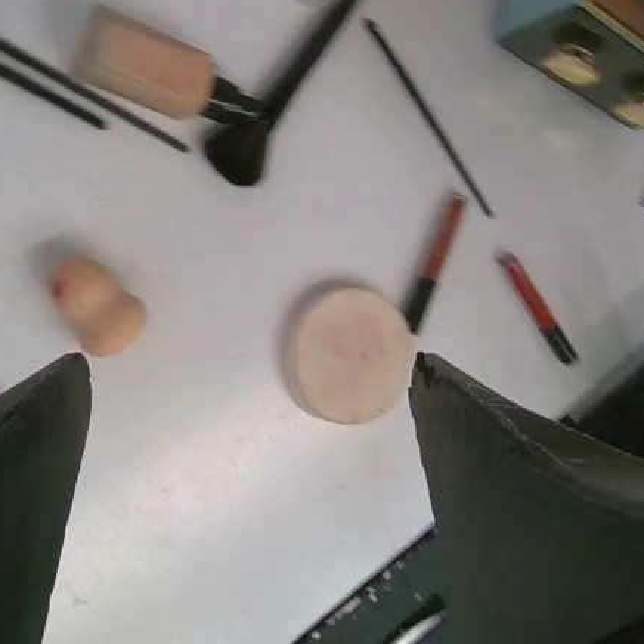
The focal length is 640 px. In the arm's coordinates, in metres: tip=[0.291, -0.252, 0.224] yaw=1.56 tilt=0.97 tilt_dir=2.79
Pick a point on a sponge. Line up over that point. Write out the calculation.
Sponge: at (99, 309)
Spot straight below the gripper: (94, 332)
Error right in the picture ≈ 0.003 m
Error up in the picture ≈ 0.011 m
Picture right, in the arm's axes = (cos(yaw), sin(yaw)) = (cos(1.56), sin(1.56)) = (0.011, 1.000)
Picture up, in the arm's axes = (-sin(yaw), cos(yaw)) = (-1.000, 0.011)
Move = error right × picture right + error up × picture up = 0.003 × (0.011, 1.000) + 0.011 × (-1.000, 0.011) = (-0.011, 0.003) m
Target = tip + move = (0.291, -0.252) + (-0.011, 0.003) = (0.280, -0.249) m
Length of the move = √((-0.011)² + 0.003²) = 0.011 m
Lined up before moving (within 0.02 m)? 0.011 < 0.02, so yes
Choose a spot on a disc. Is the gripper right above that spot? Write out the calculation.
Disc: at (347, 355)
Spot straight below the gripper: (94, 332)
Error right in the picture ≈ 0.161 m
Error up in the picture ≈ -0.019 m
Picture right, in the arm's axes = (cos(yaw), sin(yaw)) = (cos(1.56), sin(1.56)) = (0.011, 1.000)
Picture up, in the arm's axes = (-sin(yaw), cos(yaw)) = (-1.000, 0.011)
Move = error right × picture right + error up × picture up = 0.161 × (0.011, 1.000) + (-0.019) × (-1.000, 0.011) = (0.021, 0.161) m
Target = tip + move = (0.291, -0.252) + (0.021, 0.161) = (0.312, -0.091) m
Length of the move = √(0.021² + 0.161²) = 0.162 m
Lined up (within 0.02 m)? 0.162 ≥ 0.02, so no
